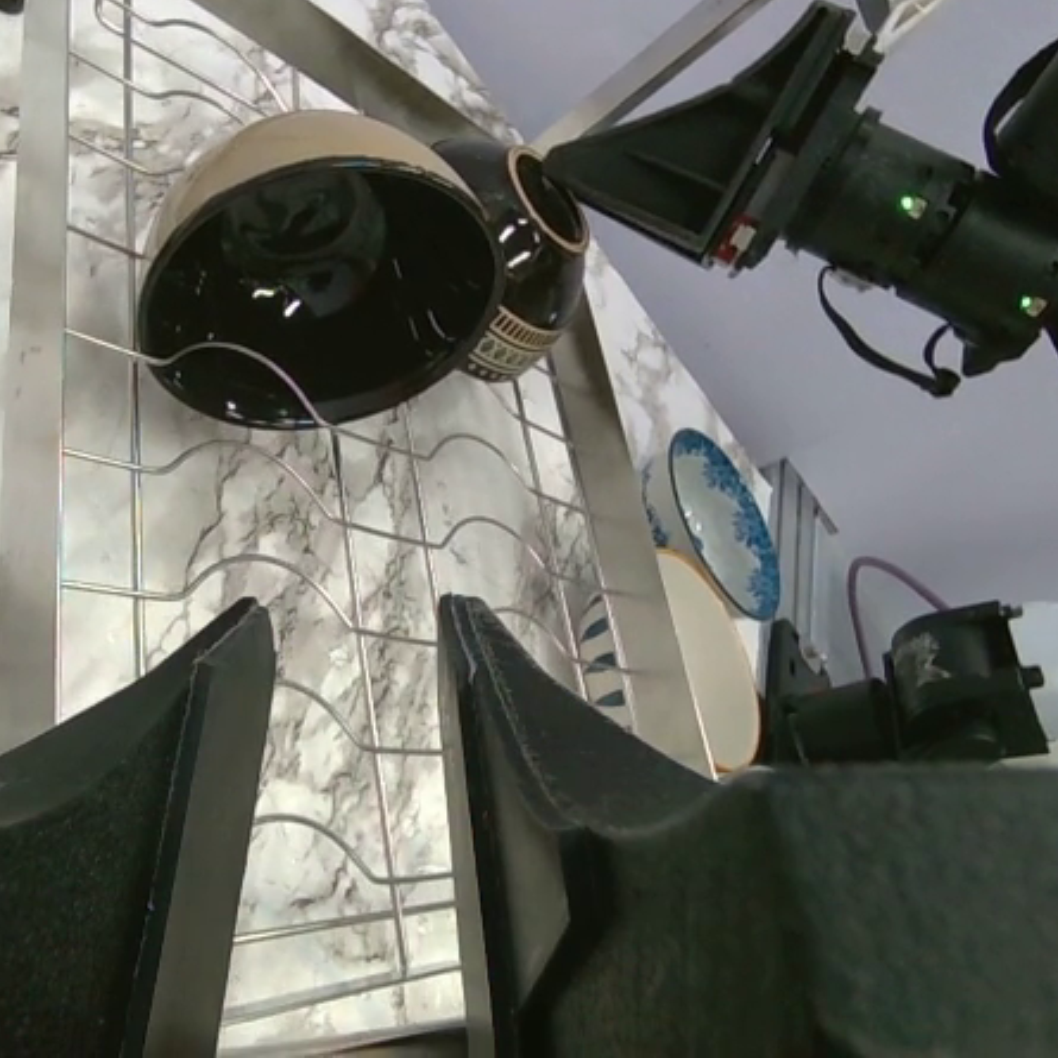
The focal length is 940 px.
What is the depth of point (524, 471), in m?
0.507
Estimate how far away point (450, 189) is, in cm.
25.7
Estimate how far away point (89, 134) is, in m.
0.370
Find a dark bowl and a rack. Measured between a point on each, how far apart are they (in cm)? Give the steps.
Dark bowl: pixel (324, 248), depth ≈ 29.1 cm
Rack: pixel (148, 512), depth ≈ 31.8 cm
Difference across the image ≈ 10.3 cm
Depth difference = 31.8 − 29.1 = 2.7 cm
Total distance = √(difference across the image² + depth difference²) = √(10.3² + 2.7²) = 10.6 cm
